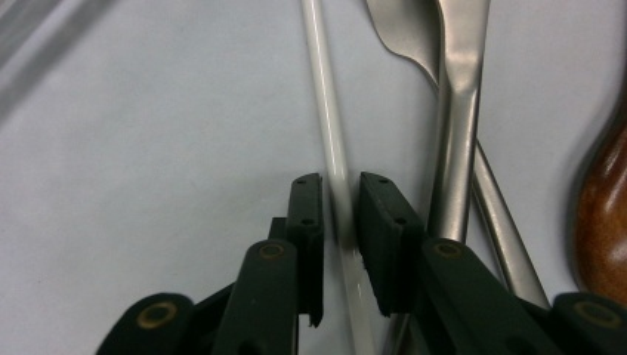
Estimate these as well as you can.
Along the viewing direction, how far away is the white chopstick @ (330,126)?
Answer: Close to 0.104 m.
the depth at the spot at pixel (90,216)?
Answer: 0.109 m or so.
How far away from the viewer does the spot at pixel (105,216) sit?
Answer: Roughly 0.109 m from the viewpoint.
How far away from the viewer does the spot at pixel (277,204) sit?
Answer: I'd estimate 0.108 m.
Along the viewing direction, how far away is the spot at pixel (296,151)?
Answer: 0.106 m, roughly.
Let me know the depth of the spot at pixel (445,161).
Answer: The camera is 0.096 m from the spot at pixel (445,161).
depth of the spot at pixel (343,108)
Answer: Looks like 0.105 m.
depth of the spot at pixel (423,83)
Answer: That's 0.104 m.
